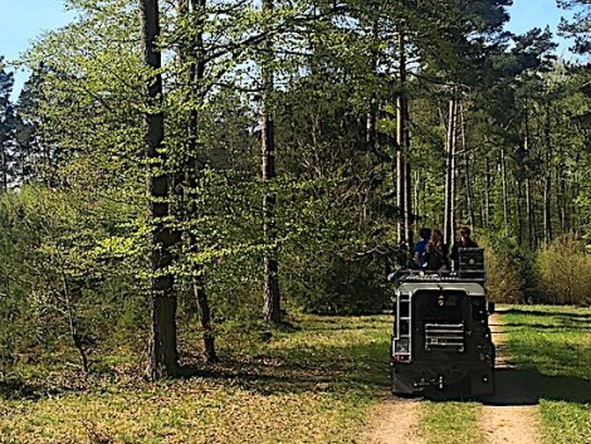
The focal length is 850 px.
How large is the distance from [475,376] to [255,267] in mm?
4197

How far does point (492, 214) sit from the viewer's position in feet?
203

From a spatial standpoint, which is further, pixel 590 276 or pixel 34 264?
pixel 590 276

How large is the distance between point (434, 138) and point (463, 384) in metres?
28.9

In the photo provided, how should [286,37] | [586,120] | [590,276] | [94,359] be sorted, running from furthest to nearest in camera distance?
1. [590,276]
2. [586,120]
3. [94,359]
4. [286,37]

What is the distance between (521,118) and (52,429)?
45.5 metres

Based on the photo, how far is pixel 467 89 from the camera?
97.7ft

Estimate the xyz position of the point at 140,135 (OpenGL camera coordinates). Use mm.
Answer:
(-2565, 1453, -14134)

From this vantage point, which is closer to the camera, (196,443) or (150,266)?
(196,443)

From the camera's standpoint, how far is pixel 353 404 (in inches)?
519

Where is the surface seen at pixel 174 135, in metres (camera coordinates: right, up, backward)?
(-2.00, 1.45, -14.09)

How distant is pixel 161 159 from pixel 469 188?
136 feet

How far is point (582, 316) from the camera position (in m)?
30.8

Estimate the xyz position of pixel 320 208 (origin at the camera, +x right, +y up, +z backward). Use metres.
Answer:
(0.47, 0.27, -15.83)

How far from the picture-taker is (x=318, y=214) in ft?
49.7

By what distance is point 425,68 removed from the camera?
2684cm

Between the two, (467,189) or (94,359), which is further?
(467,189)

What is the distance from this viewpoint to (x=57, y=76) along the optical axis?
14.0 meters

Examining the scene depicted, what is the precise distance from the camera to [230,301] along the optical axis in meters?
22.6

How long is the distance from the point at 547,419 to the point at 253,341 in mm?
8555

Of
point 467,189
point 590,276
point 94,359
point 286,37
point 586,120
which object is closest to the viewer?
point 286,37

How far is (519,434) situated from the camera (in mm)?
11206

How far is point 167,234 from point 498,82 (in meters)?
22.7
